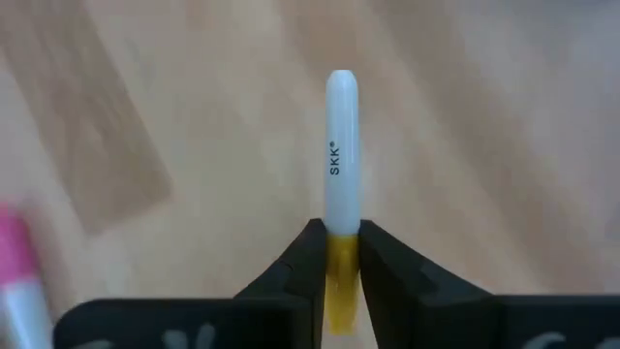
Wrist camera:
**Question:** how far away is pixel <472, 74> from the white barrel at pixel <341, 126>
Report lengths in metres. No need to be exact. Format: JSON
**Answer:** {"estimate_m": 0.10}

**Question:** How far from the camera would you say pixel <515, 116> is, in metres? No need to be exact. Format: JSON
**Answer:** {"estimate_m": 0.16}

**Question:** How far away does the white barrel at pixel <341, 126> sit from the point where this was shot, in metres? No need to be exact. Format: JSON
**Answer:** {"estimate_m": 0.10}

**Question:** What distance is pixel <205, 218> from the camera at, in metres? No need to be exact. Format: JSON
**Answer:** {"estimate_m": 0.15}

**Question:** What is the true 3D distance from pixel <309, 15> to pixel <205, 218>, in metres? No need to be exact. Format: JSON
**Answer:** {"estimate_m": 0.12}

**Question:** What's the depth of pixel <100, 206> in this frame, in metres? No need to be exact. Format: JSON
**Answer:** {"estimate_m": 0.15}

